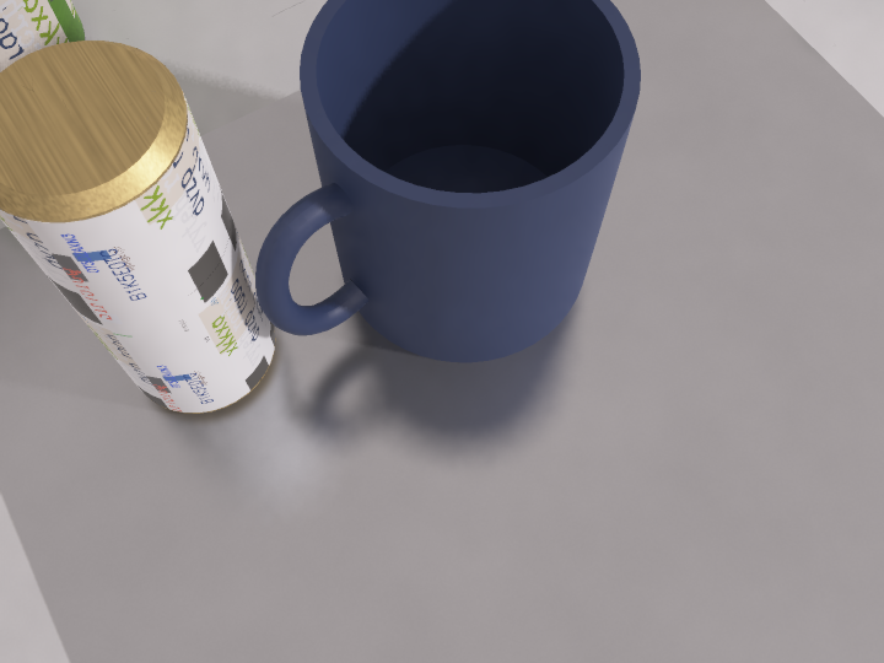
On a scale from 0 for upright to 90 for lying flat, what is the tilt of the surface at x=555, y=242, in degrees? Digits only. 0
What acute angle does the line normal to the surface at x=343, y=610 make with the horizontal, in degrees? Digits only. 90
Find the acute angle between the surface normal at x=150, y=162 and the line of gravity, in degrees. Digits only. 45
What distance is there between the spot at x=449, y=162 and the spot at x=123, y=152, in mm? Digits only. 171
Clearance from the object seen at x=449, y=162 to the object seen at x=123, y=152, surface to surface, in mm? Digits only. 5
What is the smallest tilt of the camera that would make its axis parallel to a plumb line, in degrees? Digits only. 25
